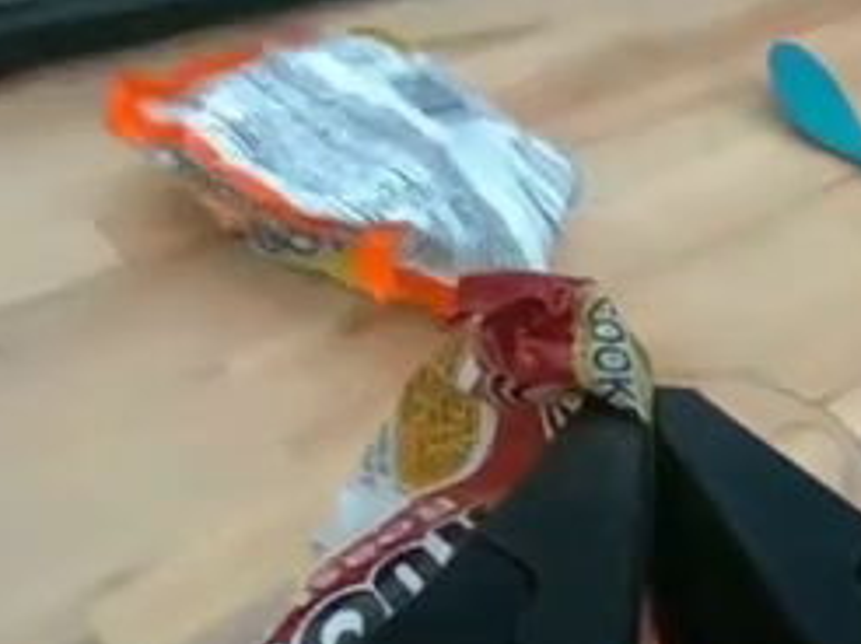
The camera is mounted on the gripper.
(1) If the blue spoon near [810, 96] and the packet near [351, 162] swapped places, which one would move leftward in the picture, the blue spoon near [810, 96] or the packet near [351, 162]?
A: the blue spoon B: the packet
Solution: A
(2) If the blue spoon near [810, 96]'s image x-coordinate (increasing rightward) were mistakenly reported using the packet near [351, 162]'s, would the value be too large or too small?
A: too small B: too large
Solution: A
